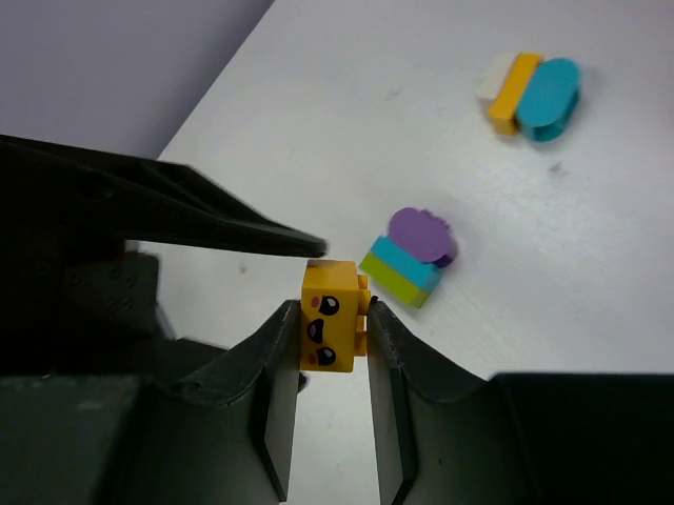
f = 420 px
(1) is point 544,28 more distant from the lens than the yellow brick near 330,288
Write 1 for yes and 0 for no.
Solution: 1
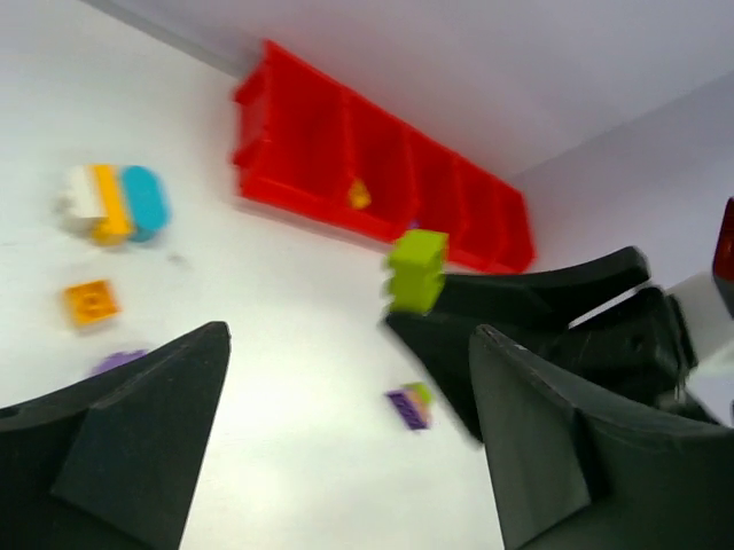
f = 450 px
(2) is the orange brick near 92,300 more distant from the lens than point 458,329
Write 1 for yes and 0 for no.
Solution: 1
